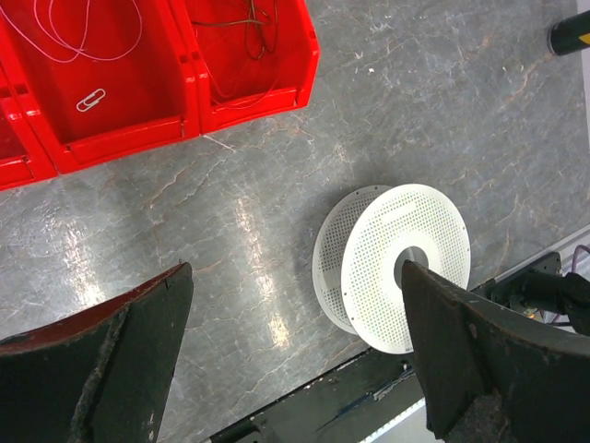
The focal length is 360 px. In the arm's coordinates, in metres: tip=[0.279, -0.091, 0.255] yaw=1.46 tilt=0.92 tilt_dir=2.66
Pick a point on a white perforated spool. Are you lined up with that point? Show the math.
White perforated spool: pixel (338, 223)
Spot straight below the gripper: (194, 234)
Error right in the image ≈ 0.173 m
Error up in the image ≈ 0.007 m
Image right, in the arm's axes = (cos(yaw), sin(yaw)) = (cos(1.46), sin(1.46)) = (0.111, 0.994)
Image up, in the arm's axes = (-sin(yaw), cos(yaw)) = (-0.994, 0.111)
Move = error right × image right + error up × image up = 0.173 × (0.111, 0.994) + 0.007 × (-0.994, 0.111) = (0.012, 0.173) m
Goal = tip + move = (0.279, -0.091) + (0.012, 0.173) = (0.291, 0.082) m
Distance to move = √(0.012² + 0.173²) = 0.173 m
Lined up (within 0.02 m)? 0.173 ≥ 0.02, so no
